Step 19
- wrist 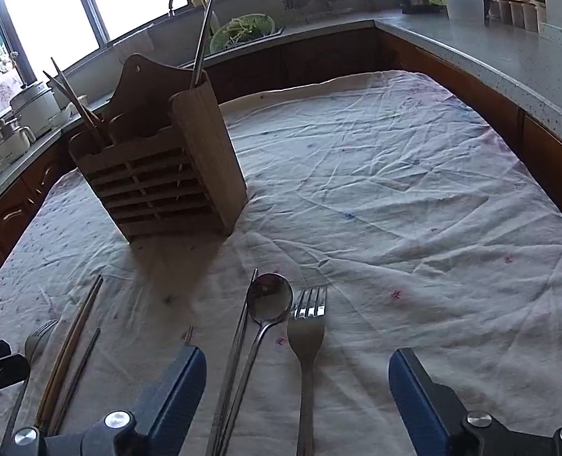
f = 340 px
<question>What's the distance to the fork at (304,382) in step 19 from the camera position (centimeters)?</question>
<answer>18.4 cm</answer>
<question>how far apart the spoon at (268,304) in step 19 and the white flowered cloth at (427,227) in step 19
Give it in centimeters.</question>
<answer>13.6 cm</answer>
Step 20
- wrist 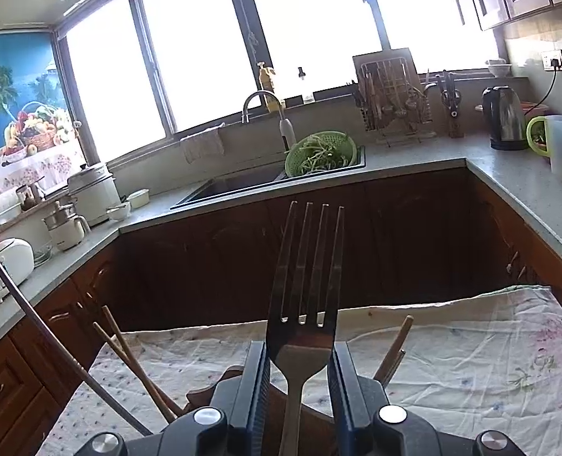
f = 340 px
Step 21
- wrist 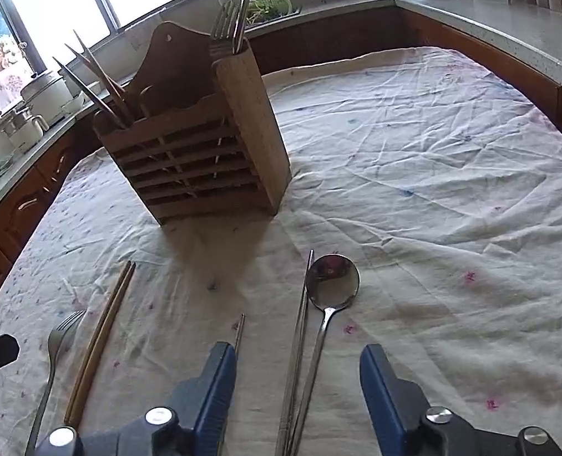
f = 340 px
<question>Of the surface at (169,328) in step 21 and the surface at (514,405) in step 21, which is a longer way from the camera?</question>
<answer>the surface at (169,328) in step 21</answer>
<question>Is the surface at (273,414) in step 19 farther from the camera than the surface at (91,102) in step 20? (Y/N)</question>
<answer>N</answer>
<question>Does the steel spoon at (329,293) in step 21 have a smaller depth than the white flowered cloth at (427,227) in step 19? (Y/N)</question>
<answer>Y</answer>
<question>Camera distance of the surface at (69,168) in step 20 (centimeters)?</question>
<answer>193.1 cm</answer>
